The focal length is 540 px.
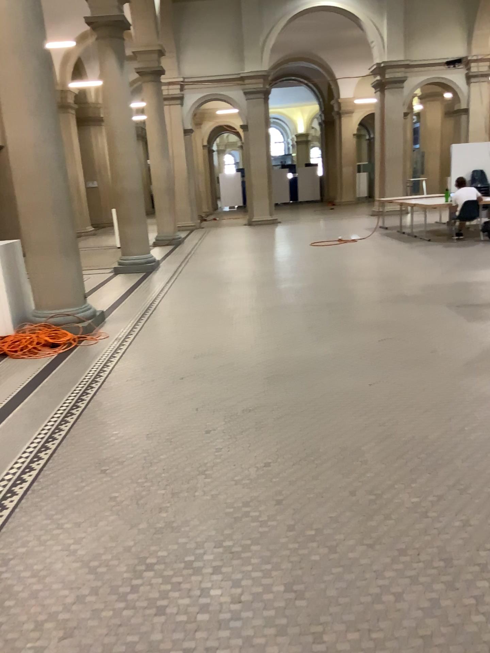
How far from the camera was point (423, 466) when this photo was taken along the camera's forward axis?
2773 mm

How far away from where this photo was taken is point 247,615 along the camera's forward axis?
75.6 inches

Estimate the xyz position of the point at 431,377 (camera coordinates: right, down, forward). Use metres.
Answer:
(1.37, 0.42, 3.94)

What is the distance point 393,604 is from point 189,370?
277 centimetres

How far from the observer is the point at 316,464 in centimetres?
287

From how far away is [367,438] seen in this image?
3113 millimetres

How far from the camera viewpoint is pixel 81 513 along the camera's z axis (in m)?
2.59

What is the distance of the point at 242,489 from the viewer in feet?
8.81

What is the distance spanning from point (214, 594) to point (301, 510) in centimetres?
61

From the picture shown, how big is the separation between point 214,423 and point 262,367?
3.44 ft

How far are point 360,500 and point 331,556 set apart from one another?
0.42m

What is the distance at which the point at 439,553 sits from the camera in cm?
215

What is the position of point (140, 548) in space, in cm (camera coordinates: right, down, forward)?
(-44, 98, 231)

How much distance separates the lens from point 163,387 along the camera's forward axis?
13.4 ft

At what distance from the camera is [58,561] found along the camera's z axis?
2266 millimetres

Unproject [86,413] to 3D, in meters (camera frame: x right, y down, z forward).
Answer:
(-1.08, 0.65, 3.71)

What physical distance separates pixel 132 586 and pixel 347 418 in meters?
1.74

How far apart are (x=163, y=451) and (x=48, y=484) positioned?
0.64 m
